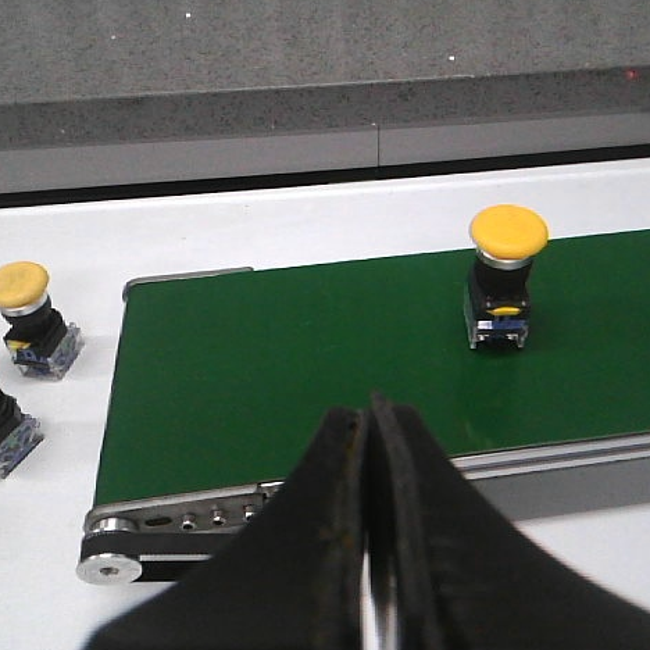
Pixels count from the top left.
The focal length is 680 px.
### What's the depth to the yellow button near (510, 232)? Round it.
about 13 inches

